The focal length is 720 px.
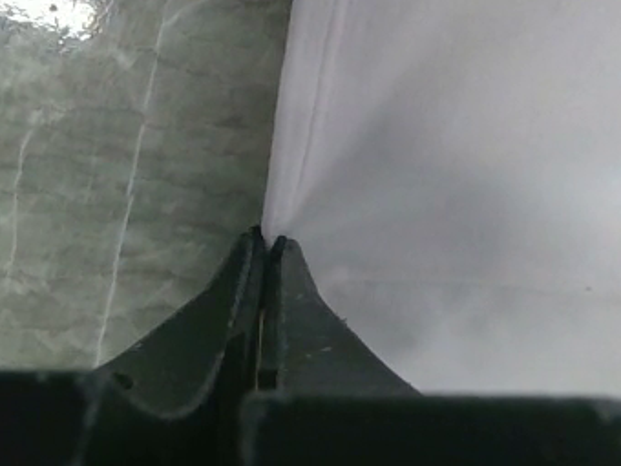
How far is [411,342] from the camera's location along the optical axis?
186mm

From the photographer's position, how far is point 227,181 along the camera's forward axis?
0.15 m

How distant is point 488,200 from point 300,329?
0.09 m

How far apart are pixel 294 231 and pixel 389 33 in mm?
50

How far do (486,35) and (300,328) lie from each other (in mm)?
82

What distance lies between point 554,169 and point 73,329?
0.388 feet

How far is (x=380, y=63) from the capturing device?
147 millimetres

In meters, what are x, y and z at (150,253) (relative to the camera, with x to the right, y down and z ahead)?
(-0.036, 0.004, 0.163)

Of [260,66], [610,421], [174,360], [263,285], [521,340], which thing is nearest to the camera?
[610,421]

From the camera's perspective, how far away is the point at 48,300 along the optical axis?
166 millimetres

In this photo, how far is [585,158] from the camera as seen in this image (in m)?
0.16

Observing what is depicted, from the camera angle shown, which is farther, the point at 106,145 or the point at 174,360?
the point at 106,145

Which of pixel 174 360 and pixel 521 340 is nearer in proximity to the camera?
pixel 174 360

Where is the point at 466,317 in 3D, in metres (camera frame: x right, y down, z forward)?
(0.040, 0.021, 0.184)

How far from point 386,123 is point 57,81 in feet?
0.23

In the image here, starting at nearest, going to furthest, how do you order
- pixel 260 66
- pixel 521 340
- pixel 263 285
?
pixel 263 285, pixel 260 66, pixel 521 340

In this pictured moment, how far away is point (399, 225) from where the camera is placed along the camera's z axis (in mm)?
168

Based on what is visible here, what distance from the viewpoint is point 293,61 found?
144 mm

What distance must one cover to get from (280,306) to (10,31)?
0.08 metres

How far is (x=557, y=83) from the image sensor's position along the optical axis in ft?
0.50

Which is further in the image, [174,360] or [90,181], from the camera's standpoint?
[90,181]

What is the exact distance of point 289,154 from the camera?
0.507 ft

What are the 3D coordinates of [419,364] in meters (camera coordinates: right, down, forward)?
(0.028, 0.034, 0.190)
